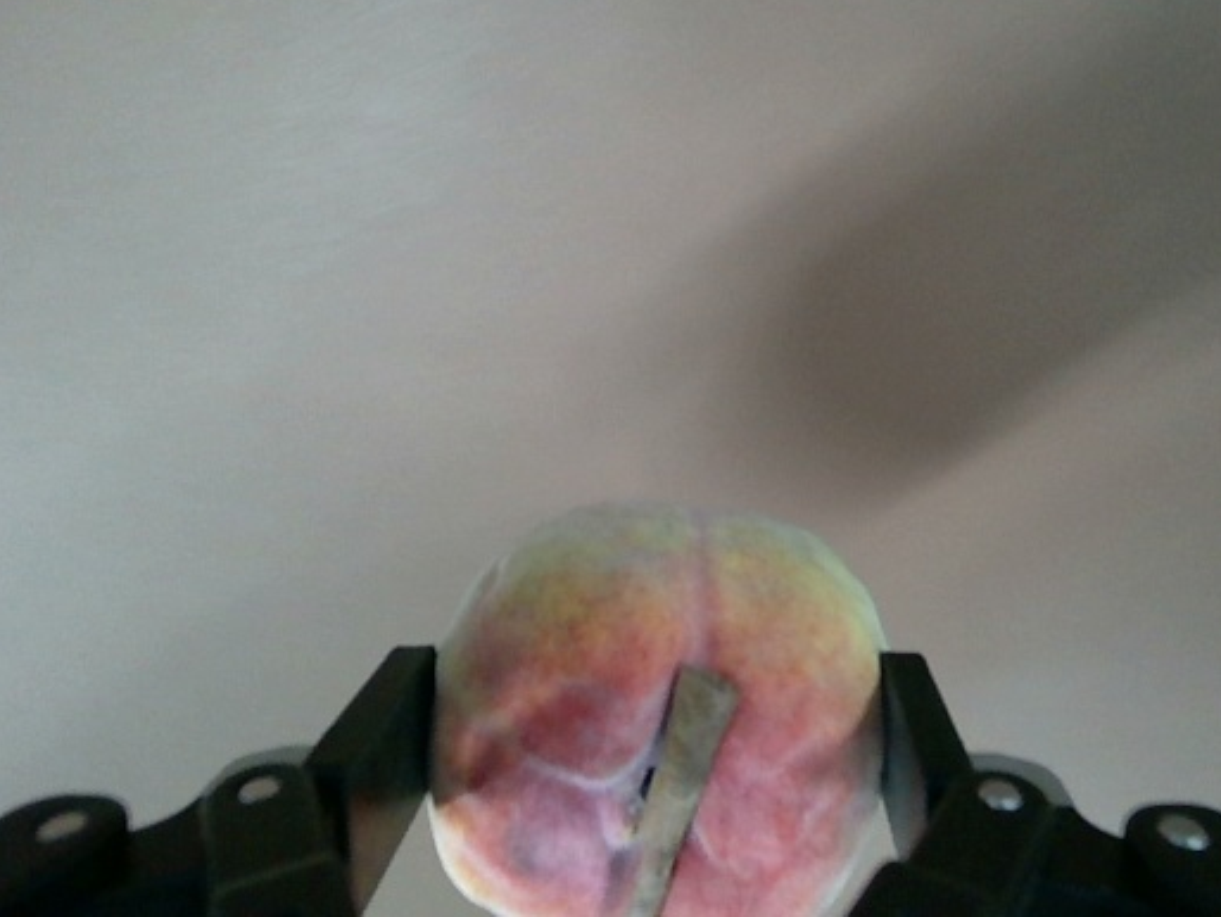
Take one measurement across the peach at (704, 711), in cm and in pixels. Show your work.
True span ≈ 6.6 cm
Edge pixels: (438, 711), (877, 711)
Span in pixels = 877 - 438 = 439 px
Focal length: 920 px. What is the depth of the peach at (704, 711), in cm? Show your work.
Distance from the camera = focal length * true span / span in pixels = 920 * 6.6 / 439 = 13.8 cm
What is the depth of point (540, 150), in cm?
25.1
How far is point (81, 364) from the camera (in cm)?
27.5
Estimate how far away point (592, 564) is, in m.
0.138
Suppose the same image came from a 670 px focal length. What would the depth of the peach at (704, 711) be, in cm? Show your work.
Distance from the camera = focal length * true span / span in pixels = 670 * 6.6 / 439 = 10.1 cm
